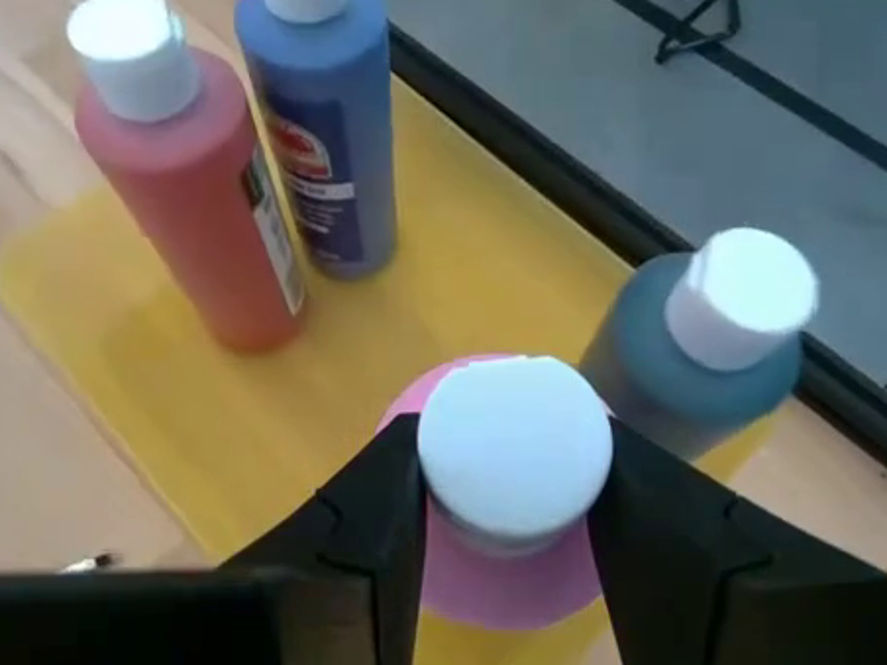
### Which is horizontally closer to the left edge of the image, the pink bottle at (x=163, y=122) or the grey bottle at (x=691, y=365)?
the pink bottle

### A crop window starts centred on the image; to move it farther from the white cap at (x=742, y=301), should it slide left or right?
left

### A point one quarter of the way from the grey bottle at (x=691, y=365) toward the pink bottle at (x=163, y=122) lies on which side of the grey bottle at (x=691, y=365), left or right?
left

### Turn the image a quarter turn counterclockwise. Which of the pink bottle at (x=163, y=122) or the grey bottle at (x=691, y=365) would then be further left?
the pink bottle

